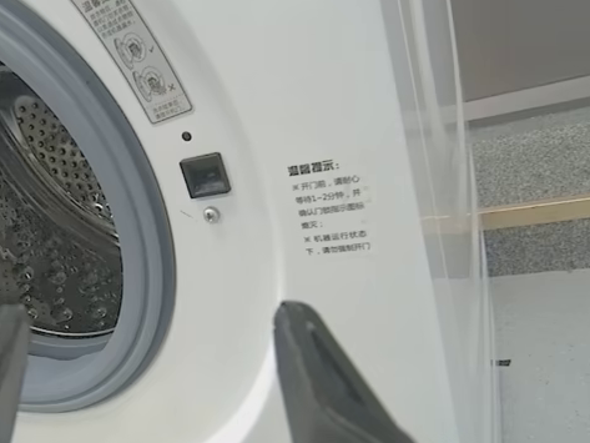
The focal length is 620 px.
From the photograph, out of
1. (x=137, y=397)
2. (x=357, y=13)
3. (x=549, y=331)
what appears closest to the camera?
(x=357, y=13)

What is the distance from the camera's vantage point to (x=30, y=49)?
29.6 centimetres

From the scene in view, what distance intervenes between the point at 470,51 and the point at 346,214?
93.4 cm

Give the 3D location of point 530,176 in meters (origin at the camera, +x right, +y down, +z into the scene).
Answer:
(0.348, -0.068, 1.036)

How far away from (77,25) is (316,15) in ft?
0.395

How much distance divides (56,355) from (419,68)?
0.329 m

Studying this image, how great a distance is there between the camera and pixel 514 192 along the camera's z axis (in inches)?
39.76

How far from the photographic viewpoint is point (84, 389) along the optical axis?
42.8 cm

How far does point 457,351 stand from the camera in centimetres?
35.2

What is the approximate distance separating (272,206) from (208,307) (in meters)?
0.095

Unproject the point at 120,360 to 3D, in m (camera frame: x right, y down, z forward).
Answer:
(-0.117, 0.094, 0.399)

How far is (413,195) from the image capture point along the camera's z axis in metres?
0.286

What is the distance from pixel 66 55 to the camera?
0.298 m

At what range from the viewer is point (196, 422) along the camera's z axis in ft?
1.353

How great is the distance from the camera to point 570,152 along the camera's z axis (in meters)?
1.067

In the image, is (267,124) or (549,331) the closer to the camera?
(267,124)

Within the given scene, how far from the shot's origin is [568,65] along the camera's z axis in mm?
1155

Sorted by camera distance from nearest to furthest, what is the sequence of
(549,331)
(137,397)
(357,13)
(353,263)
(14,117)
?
(357,13), (353,263), (137,397), (14,117), (549,331)

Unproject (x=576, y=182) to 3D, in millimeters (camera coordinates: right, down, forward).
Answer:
(395, -55, 991)

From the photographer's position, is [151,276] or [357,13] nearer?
[357,13]

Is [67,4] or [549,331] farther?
[549,331]

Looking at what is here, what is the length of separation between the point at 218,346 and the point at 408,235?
5.68 inches

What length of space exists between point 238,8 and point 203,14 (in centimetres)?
1.5
